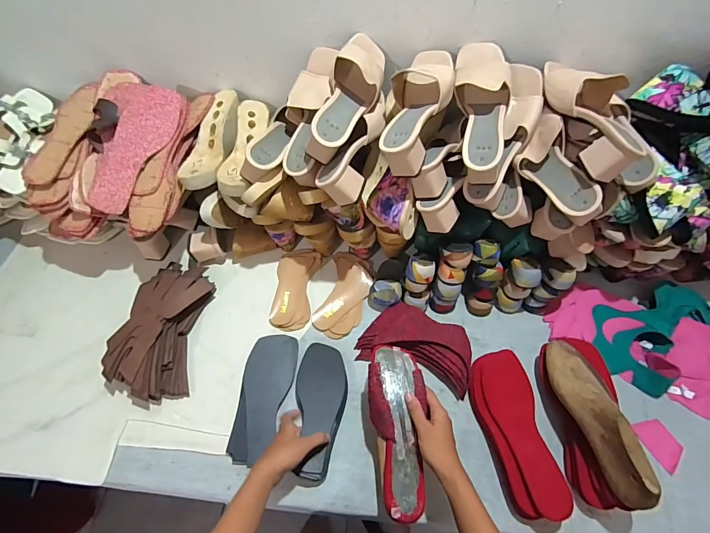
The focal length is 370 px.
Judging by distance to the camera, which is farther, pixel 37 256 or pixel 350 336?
pixel 37 256

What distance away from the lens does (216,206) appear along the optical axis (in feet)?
2.265

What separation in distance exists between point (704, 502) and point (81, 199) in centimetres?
113.6

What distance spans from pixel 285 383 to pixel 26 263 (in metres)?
0.630

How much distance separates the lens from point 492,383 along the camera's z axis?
61.2 centimetres

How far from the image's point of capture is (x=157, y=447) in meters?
0.613

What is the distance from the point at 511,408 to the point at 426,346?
16.4 cm

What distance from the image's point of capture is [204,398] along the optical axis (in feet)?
2.141

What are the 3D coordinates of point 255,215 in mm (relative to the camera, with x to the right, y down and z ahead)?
(-186, -96, 696)

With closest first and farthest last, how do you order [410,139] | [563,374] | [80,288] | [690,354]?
1. [410,139]
2. [563,374]
3. [690,354]
4. [80,288]

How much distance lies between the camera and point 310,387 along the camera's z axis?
0.651m

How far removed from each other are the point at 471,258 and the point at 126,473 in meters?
0.675

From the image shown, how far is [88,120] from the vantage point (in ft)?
2.268

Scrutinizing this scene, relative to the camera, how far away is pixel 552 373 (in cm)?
60.3

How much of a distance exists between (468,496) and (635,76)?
2.332ft

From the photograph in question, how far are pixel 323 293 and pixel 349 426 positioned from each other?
0.255m

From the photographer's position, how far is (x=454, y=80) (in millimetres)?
577

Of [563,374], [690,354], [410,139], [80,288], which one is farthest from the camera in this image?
[80,288]

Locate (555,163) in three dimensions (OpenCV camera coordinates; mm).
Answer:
(324, -167, 600)

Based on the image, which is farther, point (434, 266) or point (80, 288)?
point (80, 288)

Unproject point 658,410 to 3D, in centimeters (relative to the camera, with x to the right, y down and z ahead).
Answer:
(52.3, 24.8, 64.1)

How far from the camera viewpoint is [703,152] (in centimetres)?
59.0

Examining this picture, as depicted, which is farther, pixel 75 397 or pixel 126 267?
pixel 126 267
